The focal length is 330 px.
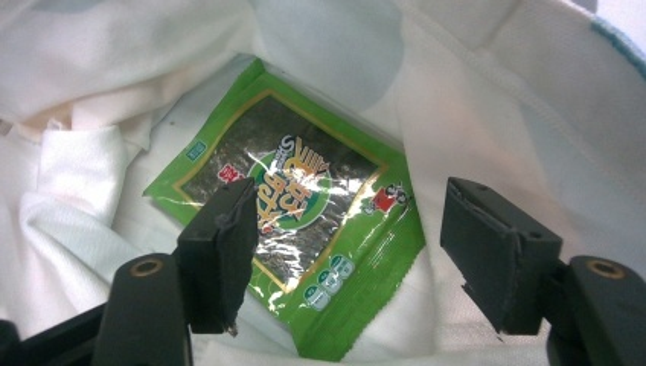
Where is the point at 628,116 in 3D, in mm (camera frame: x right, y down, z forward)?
(75, -16, 81)

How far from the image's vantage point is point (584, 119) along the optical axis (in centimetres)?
9.3

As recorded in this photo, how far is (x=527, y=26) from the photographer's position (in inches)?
3.31

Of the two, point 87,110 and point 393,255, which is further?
point 87,110

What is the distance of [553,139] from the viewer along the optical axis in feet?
0.355

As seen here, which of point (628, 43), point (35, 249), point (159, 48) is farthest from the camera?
point (159, 48)

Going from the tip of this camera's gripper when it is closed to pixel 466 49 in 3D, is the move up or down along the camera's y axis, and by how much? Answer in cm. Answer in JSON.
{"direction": "up", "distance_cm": 5.0}

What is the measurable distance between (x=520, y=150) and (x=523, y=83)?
35mm

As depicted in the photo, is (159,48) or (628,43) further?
(159,48)

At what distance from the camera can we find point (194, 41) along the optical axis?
194 millimetres

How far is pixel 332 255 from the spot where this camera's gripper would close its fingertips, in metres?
0.065

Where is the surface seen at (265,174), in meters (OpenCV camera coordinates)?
(-0.033, -0.005, 0.193)

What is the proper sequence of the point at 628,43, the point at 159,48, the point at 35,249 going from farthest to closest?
the point at 159,48, the point at 35,249, the point at 628,43

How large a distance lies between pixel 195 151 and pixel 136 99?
0.160ft

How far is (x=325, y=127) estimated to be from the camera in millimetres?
198

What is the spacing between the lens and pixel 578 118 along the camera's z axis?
94 mm

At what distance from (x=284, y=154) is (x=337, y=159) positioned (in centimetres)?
3.2

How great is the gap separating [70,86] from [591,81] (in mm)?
238

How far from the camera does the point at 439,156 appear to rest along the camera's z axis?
157 mm

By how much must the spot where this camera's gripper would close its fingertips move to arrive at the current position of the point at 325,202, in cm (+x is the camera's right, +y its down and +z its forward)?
(-0.7, 0.4, 7.0)

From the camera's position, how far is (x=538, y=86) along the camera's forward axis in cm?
9.6

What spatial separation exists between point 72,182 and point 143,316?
0.568 feet

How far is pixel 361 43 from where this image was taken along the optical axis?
165 mm

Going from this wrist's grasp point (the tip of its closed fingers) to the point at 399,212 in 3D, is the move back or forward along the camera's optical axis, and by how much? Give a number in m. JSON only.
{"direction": "forward", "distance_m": 0.060}

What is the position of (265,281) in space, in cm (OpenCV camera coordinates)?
(-2.9, 5.0, 16.9)

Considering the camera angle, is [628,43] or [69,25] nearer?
[628,43]
